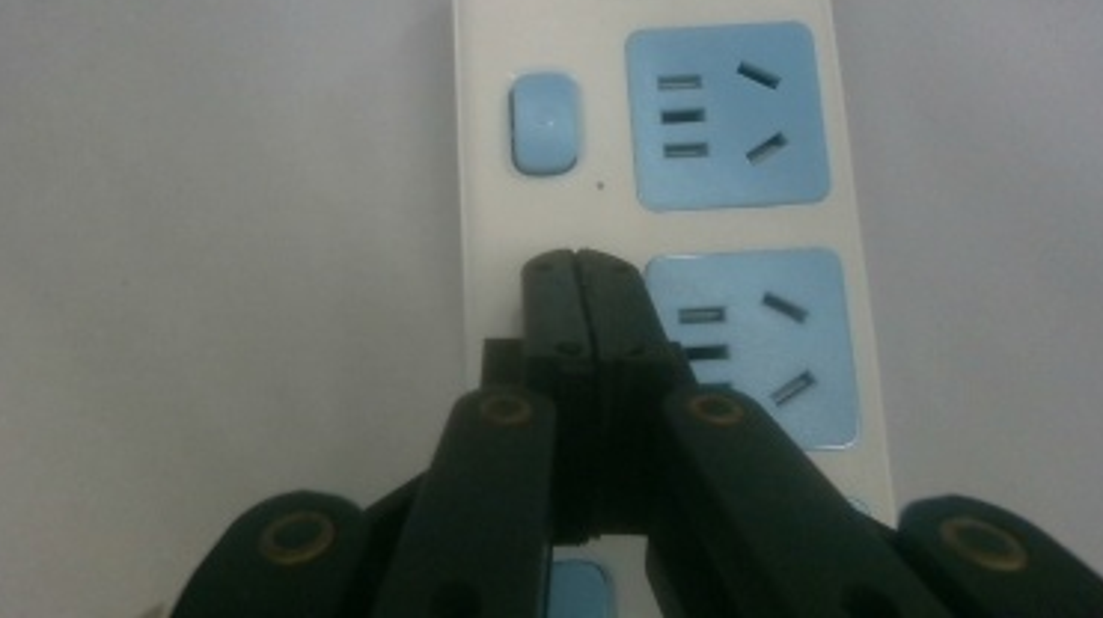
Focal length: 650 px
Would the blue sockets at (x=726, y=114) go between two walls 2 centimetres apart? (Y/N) N.
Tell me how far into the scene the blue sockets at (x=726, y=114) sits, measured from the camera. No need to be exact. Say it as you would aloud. Twelve centimetres.
